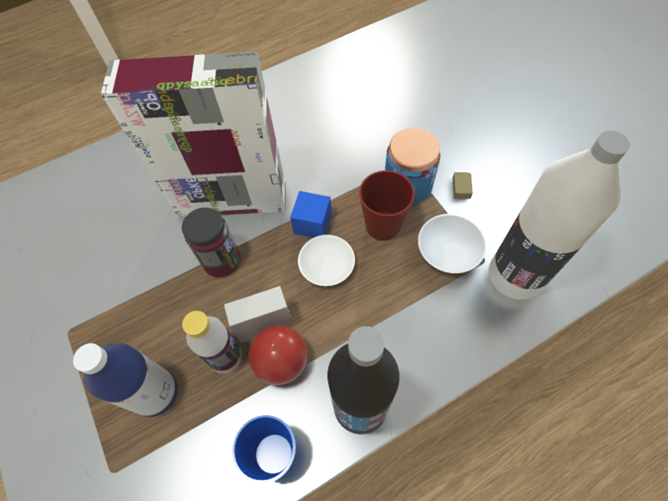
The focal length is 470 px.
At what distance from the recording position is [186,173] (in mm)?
705

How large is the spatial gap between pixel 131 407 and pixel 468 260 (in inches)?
20.75

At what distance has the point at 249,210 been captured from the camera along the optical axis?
2.639 feet

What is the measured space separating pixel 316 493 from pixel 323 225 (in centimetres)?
99.4

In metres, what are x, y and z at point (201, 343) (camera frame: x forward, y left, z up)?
(0.578, 0.163, -0.114)

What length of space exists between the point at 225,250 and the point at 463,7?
2.578 ft

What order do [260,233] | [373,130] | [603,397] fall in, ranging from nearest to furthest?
[260,233] → [373,130] → [603,397]

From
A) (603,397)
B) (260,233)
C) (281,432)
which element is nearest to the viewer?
(281,432)

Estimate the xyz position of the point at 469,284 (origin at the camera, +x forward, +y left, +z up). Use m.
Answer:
(0.738, -0.213, -0.053)

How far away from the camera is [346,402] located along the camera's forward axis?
47.3 cm

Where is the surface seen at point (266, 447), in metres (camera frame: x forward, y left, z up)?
(0.634, 0.091, -0.265)

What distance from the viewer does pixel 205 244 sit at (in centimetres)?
65.9

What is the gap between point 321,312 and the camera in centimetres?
72.4

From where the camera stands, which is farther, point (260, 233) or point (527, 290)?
point (260, 233)

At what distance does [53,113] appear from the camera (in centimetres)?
214.4

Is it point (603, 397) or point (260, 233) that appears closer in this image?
point (260, 233)

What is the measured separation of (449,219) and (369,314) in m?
0.206

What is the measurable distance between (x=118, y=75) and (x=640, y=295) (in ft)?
5.735

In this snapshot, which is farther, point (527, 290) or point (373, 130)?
point (373, 130)

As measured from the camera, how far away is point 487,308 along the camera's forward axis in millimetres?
718

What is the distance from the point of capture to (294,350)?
62.9 cm

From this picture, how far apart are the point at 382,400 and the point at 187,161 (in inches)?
17.17

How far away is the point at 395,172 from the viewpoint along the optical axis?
2.368ft
